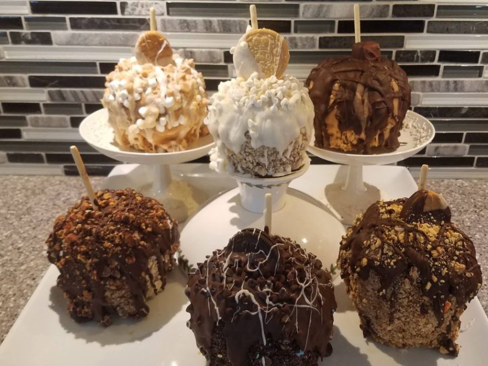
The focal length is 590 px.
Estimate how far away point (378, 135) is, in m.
0.537
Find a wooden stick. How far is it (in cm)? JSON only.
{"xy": [84, 175], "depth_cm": 47.8}
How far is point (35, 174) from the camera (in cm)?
74.3
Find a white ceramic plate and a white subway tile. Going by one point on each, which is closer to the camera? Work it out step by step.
White ceramic plate: pixel (109, 148), depth ≈ 54.1 cm
White subway tile: pixel (469, 41), depth ≈ 62.1 cm
Comparison: 54.1 < 62.1
Closer: white ceramic plate
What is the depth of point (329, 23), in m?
0.615
